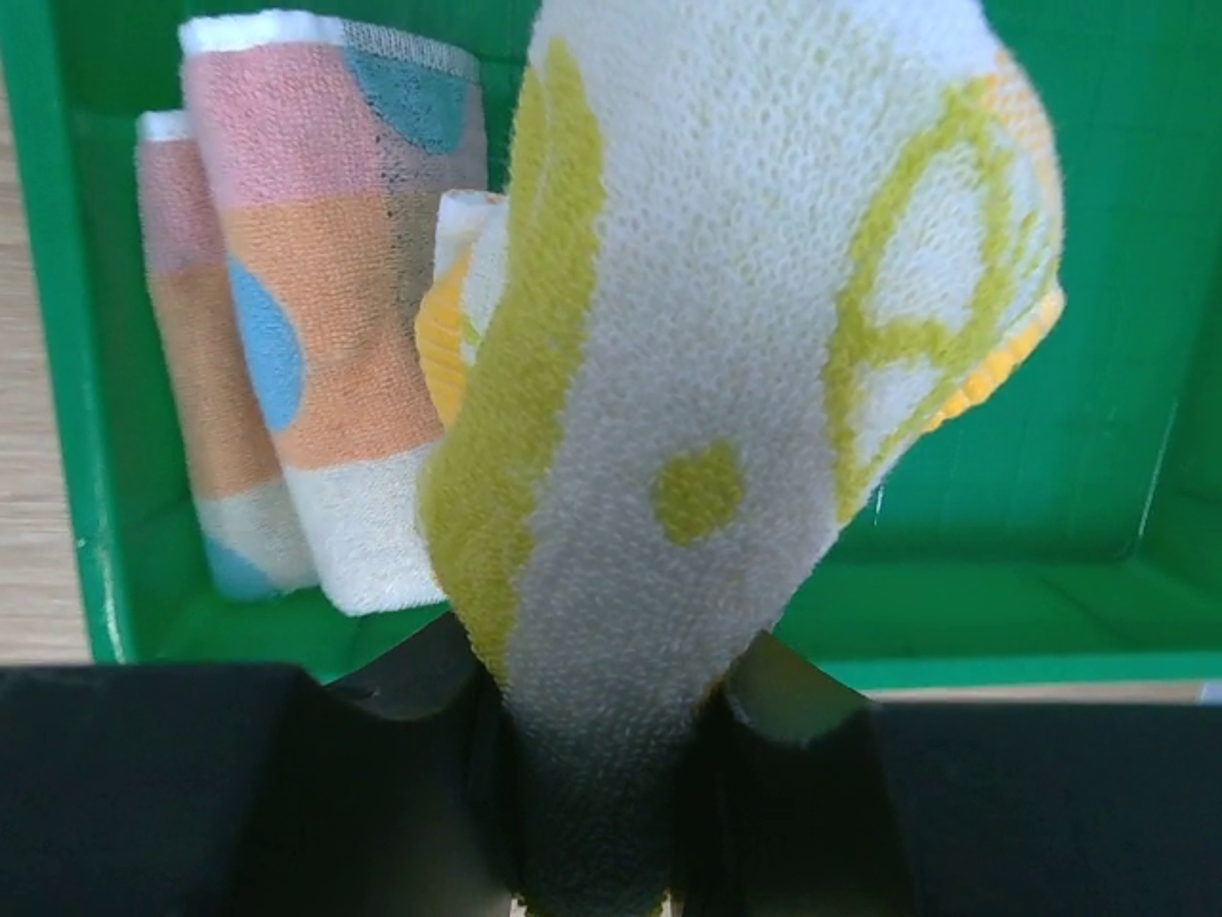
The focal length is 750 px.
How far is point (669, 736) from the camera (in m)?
0.082
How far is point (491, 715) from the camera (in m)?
0.078
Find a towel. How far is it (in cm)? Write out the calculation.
Pixel: (256, 549)
Edge pixels: (138, 122), (270, 597)
Size in the image = sqrt((270 - 138)**2 + (597 - 122)**2) = 493 px
True size ~ 12.8 cm
Depth = focal length * true size / size in the image = 750 * 12.8 / 493 = 19.5 cm
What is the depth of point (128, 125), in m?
0.172
